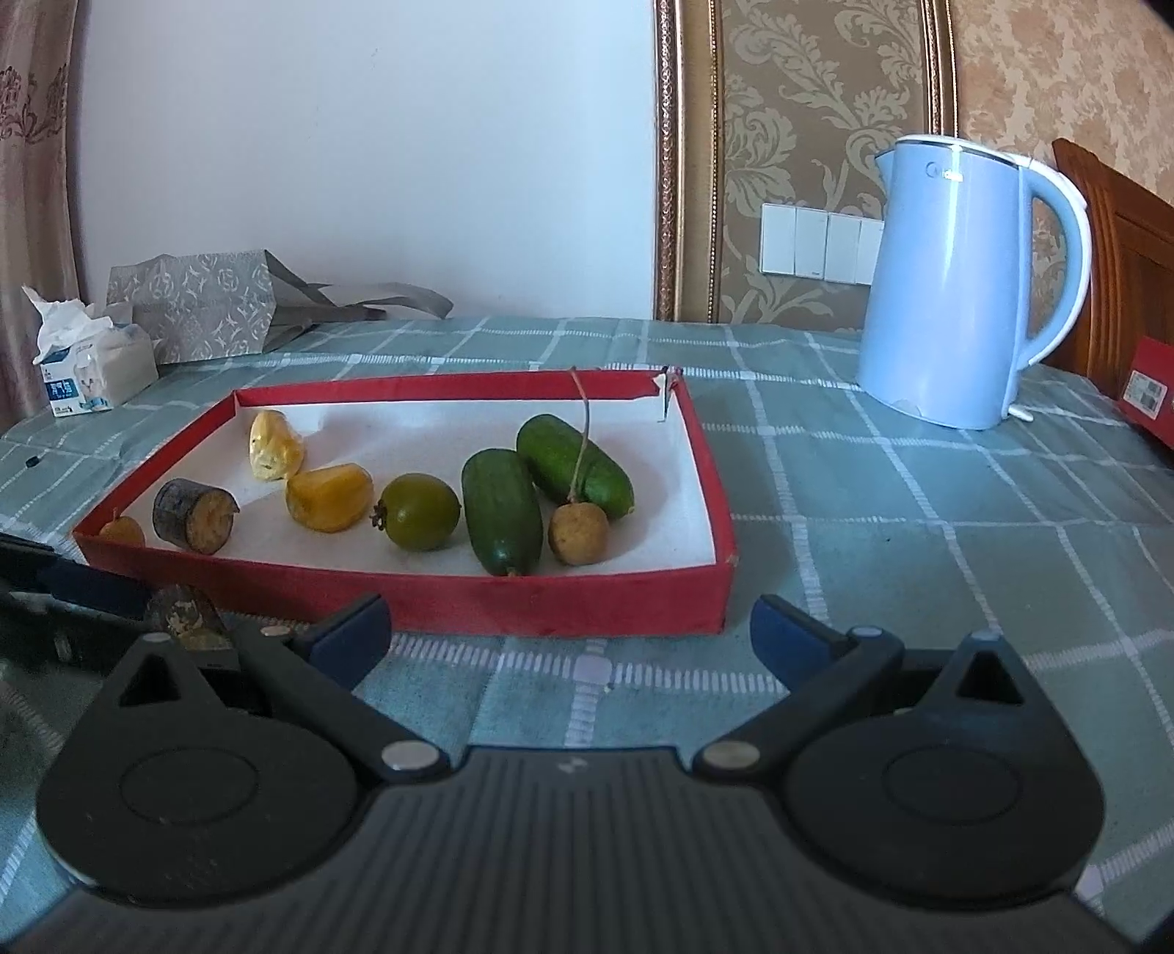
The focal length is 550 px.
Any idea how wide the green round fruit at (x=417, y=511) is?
About 37 millimeters
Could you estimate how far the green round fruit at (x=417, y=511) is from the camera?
About 230 millimeters
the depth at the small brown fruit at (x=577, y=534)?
About 221 millimeters
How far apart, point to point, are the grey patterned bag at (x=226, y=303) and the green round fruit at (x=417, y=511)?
About 479 millimeters
